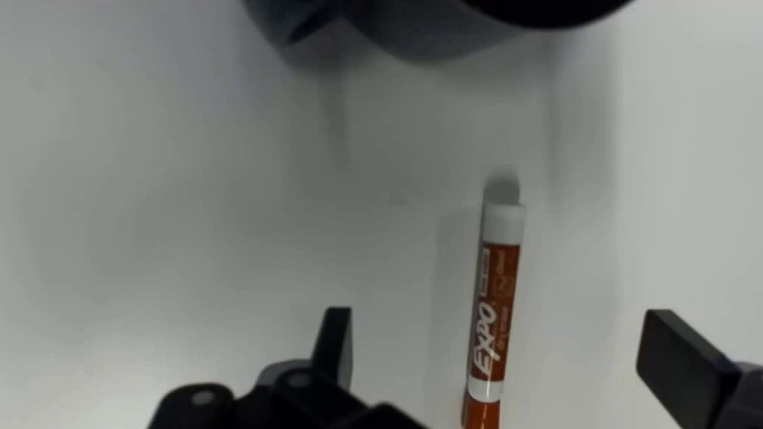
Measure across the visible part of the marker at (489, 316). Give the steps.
Actual size ~ 1.8 cm
Endpoints: (472, 315), (511, 319)
Size in pixels = sqrt((511 - 472)**2 + (319 - 315)**2) = 39 px
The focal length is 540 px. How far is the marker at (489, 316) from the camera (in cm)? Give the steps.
Depth = focal length * actual size / size in pixels = 540 * 1.8 / 39 = 24.9 cm
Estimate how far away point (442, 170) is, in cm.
23.3
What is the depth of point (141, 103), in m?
0.193
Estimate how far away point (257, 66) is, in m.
0.202
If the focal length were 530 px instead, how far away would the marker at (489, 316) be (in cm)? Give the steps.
Depth = focal length * actual size / size in pixels = 530 * 1.8 / 39 = 24.5 cm
